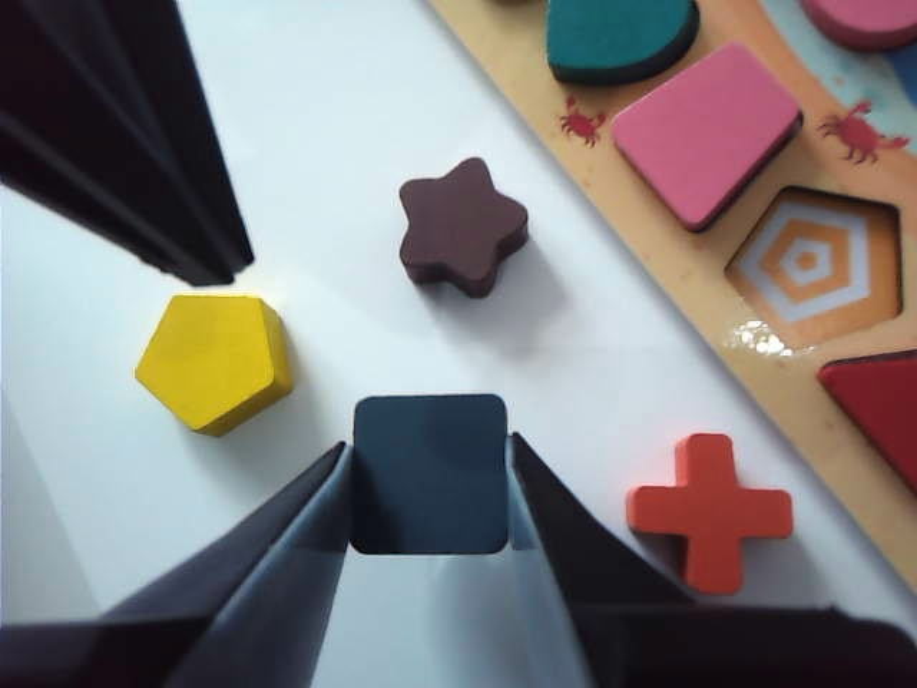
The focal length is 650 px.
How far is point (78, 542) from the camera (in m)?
0.169
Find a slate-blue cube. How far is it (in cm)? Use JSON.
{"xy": [430, 473], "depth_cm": 11.3}
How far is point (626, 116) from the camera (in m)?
0.163
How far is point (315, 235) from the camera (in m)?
0.181
